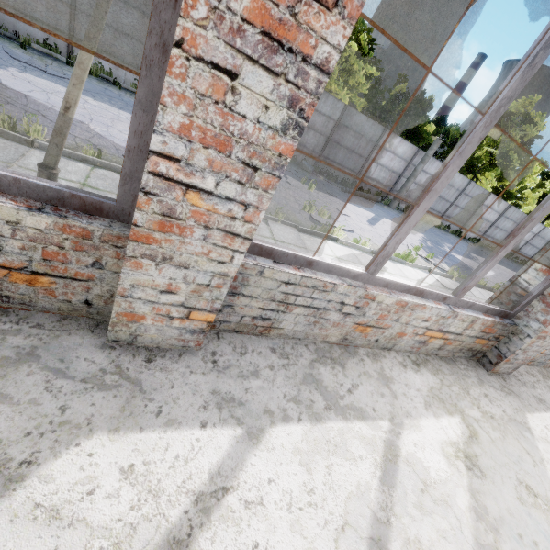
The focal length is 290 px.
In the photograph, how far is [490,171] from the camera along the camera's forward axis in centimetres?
2527

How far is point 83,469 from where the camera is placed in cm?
134

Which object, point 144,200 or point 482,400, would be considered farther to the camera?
point 482,400

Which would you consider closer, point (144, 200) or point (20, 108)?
point (144, 200)

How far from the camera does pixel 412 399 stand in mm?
2761

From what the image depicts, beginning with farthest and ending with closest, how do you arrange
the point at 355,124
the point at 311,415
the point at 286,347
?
1. the point at 355,124
2. the point at 286,347
3. the point at 311,415

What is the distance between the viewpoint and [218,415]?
5.95 feet

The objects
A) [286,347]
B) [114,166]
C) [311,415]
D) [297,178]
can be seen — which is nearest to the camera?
[311,415]

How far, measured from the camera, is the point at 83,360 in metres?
1.72

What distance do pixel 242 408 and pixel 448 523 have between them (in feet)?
5.08

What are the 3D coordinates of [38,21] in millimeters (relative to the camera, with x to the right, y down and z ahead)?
(-8840, -9459, 11028)

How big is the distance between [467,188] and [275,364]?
25.0 m

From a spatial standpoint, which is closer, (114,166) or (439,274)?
(114,166)

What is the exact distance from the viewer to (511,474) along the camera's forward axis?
2.56 meters

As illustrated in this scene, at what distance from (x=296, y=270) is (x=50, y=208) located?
152cm

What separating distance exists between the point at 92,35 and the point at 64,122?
0.76 metres

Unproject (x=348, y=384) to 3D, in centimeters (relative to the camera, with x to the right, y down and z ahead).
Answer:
(64, 95, 254)

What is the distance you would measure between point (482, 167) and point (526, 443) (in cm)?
2623

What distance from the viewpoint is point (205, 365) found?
2.05m

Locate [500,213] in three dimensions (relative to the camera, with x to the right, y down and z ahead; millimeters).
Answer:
(18637, -5069, 24077)

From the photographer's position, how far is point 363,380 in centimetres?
266

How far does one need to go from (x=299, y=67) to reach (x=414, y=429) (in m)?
2.71

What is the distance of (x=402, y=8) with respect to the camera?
73.7 meters
